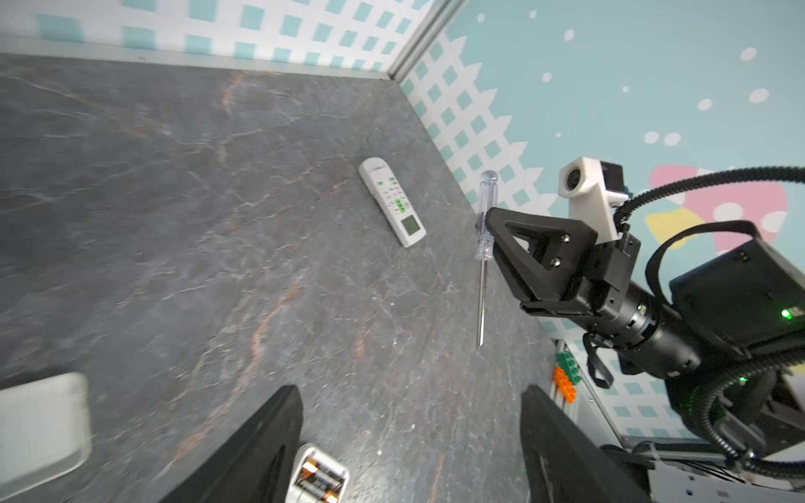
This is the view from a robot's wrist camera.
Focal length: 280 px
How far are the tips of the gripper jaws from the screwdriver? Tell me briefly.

Distance is 6.9 inches.

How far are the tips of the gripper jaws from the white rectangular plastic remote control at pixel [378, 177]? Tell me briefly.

Distance is 15.3 inches.

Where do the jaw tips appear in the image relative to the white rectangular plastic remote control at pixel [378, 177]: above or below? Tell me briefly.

In the image, the jaw tips are below the white rectangular plastic remote control at pixel [378, 177].

